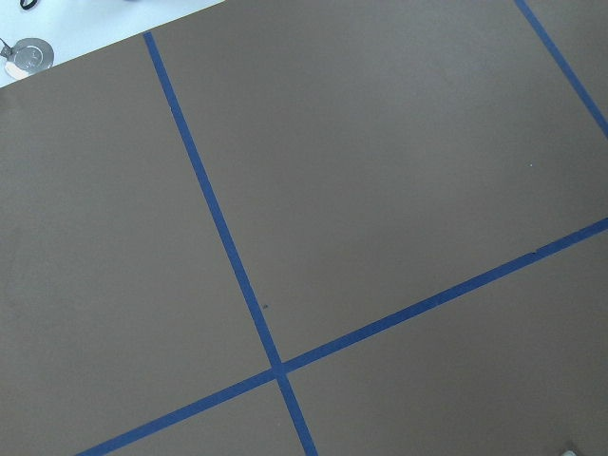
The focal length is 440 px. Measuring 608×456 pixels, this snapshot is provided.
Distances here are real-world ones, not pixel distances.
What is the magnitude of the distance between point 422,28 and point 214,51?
235mm

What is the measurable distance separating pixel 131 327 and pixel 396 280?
0.260 meters

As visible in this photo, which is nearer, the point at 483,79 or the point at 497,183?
the point at 497,183

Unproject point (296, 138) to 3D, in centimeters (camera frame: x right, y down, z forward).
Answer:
(-0.8, -9.7, 46.7)

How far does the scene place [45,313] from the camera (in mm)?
431

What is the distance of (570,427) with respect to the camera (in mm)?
390

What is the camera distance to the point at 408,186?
0.449 metres

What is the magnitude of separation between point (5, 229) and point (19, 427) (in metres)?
0.195

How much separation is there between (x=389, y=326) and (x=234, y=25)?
373mm

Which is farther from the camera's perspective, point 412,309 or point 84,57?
point 84,57

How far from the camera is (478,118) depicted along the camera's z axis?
465mm

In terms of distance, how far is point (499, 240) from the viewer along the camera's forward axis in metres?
0.433

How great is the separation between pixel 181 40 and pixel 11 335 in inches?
14.08

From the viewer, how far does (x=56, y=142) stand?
475 millimetres

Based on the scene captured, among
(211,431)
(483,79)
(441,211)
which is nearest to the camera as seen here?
(211,431)

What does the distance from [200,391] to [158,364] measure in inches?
1.91

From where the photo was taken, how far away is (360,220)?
0.443 meters

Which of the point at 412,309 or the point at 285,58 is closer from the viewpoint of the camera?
the point at 412,309

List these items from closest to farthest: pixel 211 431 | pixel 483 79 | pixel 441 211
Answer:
1. pixel 211 431
2. pixel 441 211
3. pixel 483 79

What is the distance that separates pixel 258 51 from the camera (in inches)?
19.43

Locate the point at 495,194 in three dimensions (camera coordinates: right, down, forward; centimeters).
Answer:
(19.3, -3.6, 44.4)

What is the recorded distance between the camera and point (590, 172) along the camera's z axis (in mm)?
446

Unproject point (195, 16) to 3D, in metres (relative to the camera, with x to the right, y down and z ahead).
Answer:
(-0.125, -0.246, 0.508)
